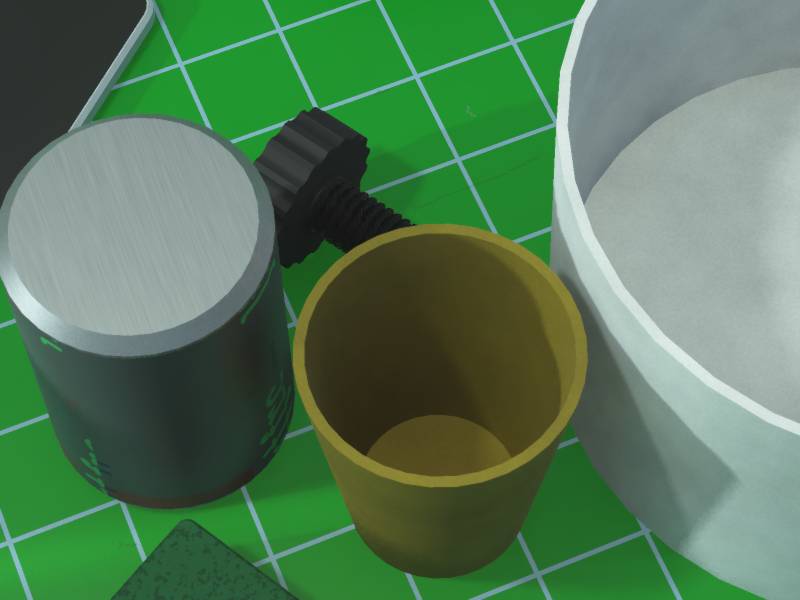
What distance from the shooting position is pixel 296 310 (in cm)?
70.3

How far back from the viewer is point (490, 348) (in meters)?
0.644

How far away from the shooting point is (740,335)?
69.2 cm

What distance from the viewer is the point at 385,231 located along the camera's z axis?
679 mm

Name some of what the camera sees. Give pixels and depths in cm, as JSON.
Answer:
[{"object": "cup", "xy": [439, 389], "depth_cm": 66.9}]

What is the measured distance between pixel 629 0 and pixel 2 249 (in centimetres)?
19.4

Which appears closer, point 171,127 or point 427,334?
point 171,127

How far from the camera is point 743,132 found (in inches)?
28.61

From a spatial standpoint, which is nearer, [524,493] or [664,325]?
[524,493]

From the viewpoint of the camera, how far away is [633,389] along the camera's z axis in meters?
0.603

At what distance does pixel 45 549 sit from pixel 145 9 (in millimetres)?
190

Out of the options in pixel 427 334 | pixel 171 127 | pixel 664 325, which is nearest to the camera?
pixel 171 127

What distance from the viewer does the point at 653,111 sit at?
2.369ft

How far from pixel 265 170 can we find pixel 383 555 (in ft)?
0.394

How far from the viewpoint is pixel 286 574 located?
2.170 ft

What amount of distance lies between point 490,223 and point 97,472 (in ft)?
0.498

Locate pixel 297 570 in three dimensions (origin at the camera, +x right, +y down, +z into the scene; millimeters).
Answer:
(-30, 80, 662)

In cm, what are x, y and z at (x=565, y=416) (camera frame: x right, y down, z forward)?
(4.3, 3.0, 58.0)
